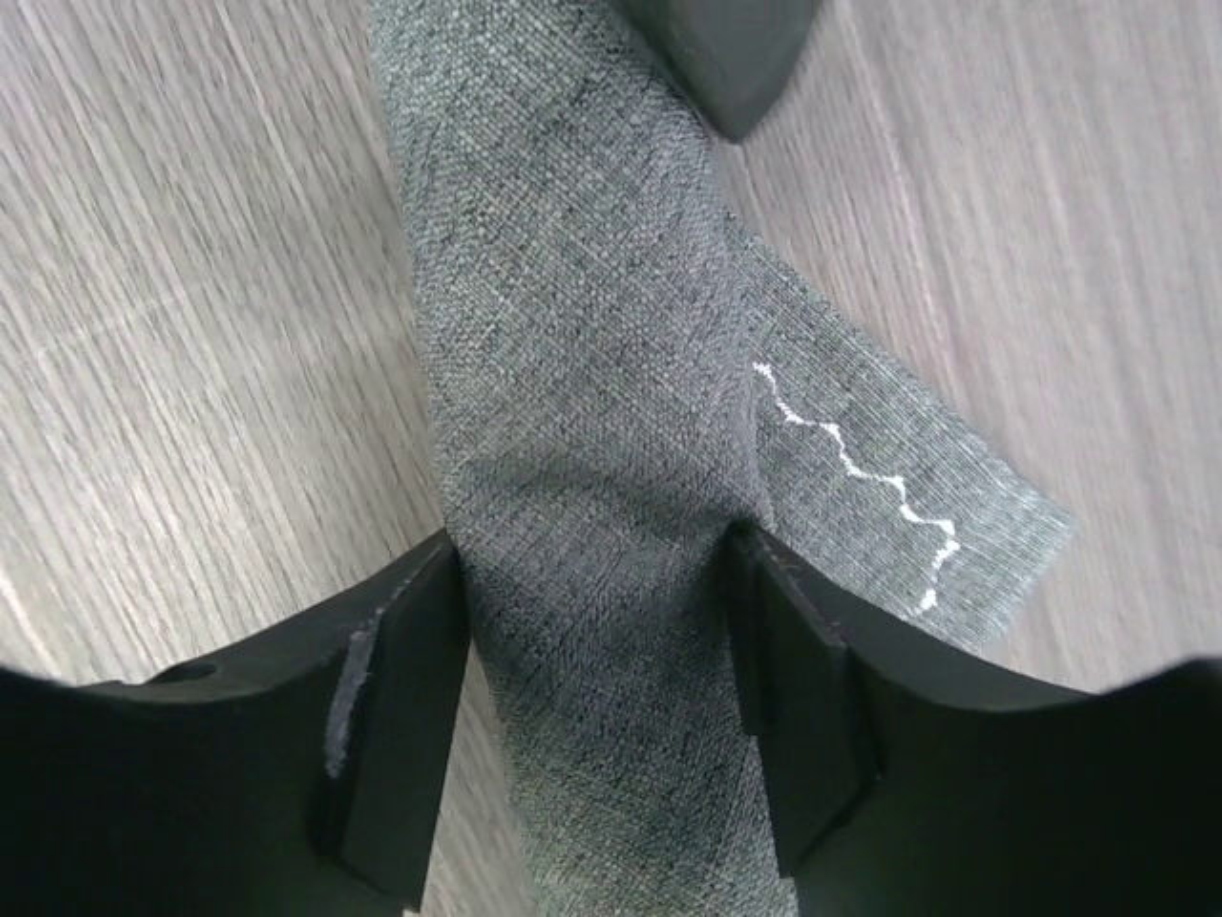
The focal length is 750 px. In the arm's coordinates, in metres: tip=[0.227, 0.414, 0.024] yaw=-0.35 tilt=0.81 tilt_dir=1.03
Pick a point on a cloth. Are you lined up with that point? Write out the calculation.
Cloth: pixel (646, 386)
Where the gripper would land if it went straight down: (599, 548)
Gap right in the image ≈ 0.006 m
Gap up in the image ≈ 0.032 m
Image right, in the arm's axes = (cos(yaw), sin(yaw)) = (cos(-0.35), sin(-0.35)) = (0.939, -0.343)
Image up, in the arm's axes = (-sin(yaw), cos(yaw)) = (0.343, 0.939)
Move = gap right × image right + gap up × image up = 0.006 × (0.939, -0.343) + 0.032 × (0.343, 0.939) = (0.017, 0.028) m
Goal = tip + move = (0.227, 0.414) + (0.017, 0.028) = (0.244, 0.442) m
Distance to move = √(0.017² + 0.028²) = 0.033 m
Lined up (within 0.02 m)? 0.033 ≥ 0.02, so no
